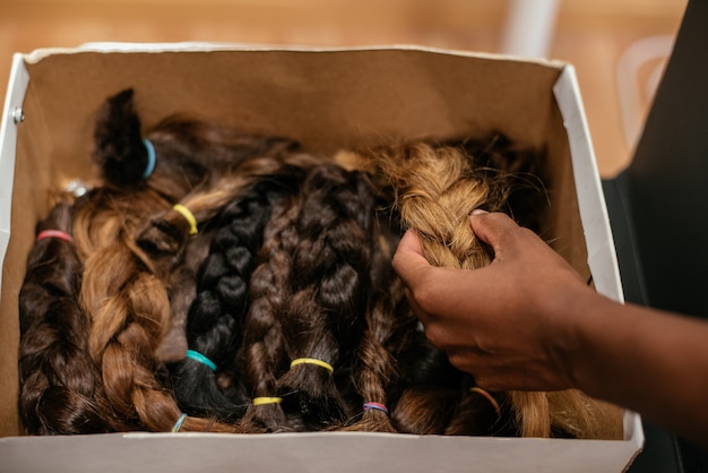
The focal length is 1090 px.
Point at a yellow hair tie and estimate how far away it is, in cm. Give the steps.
Pixel: (312, 362)
Opposite edges: (291, 361), (331, 366)
Size in pixels = sqrt((331 - 291)^2 + (366 - 361)^2) = 40 px
Real size: about 2.7 cm
Distance = focal length * real size / size in pixels = 1090 * 2.7 / 40 = 73.6 cm
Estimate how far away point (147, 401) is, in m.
0.722
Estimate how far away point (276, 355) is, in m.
0.732
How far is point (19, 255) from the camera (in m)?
0.773
